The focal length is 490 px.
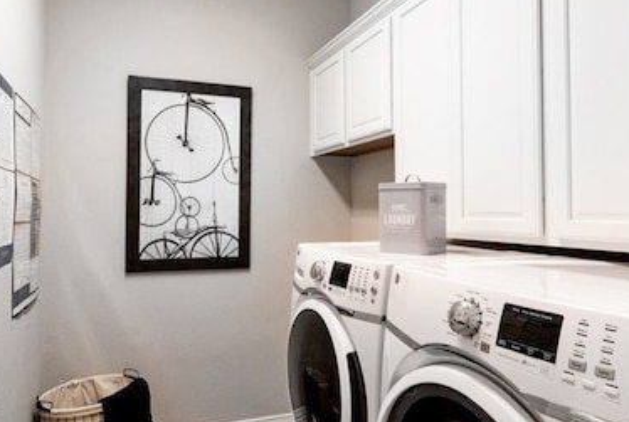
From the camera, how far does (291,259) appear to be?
9.79 ft

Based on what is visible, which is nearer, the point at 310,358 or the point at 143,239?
the point at 310,358

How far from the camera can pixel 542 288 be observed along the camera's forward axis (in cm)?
95

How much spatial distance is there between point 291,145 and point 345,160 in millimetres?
380

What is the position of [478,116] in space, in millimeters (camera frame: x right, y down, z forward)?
(556, -324, 1664)

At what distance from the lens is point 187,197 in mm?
2740

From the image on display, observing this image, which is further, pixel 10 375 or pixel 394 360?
pixel 10 375

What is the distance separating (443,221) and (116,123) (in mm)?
1844

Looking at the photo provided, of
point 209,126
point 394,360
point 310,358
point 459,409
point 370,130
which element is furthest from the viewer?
point 209,126

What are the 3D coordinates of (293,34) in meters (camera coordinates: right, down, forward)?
(-0.13, -1.10, 2.98)

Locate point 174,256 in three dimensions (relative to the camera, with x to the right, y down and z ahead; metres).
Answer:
(-0.79, 0.25, 2.72)

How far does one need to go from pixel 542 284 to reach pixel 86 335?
2.32 meters

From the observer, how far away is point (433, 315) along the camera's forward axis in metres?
1.06

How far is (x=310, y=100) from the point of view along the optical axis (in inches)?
118

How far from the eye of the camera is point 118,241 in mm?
2618

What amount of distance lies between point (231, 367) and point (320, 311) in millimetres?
1520

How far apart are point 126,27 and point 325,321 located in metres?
2.01

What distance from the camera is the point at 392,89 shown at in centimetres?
215

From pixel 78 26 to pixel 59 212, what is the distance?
0.98 metres

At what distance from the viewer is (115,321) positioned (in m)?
2.62

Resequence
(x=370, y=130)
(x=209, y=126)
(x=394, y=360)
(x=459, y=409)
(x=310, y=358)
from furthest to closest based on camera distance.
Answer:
1. (x=209, y=126)
2. (x=370, y=130)
3. (x=310, y=358)
4. (x=394, y=360)
5. (x=459, y=409)

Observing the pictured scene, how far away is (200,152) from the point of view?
9.04ft
